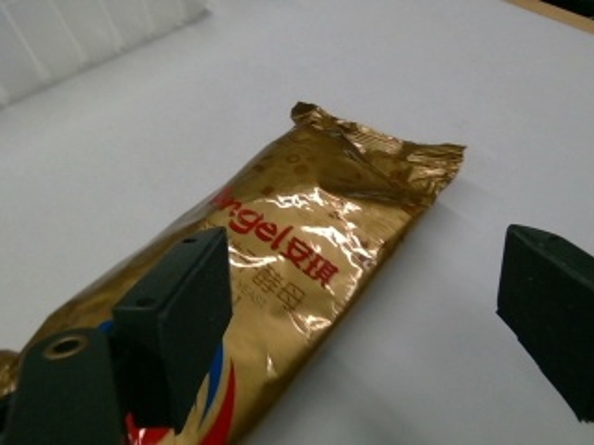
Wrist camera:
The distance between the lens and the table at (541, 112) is 232 millimetres.
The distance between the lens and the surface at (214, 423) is 122 millimetres.
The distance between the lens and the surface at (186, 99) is 252 millimetres.
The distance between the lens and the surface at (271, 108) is 243 millimetres.
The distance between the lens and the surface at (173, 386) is 70 millimetres.
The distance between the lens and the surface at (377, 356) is 154 millimetres.
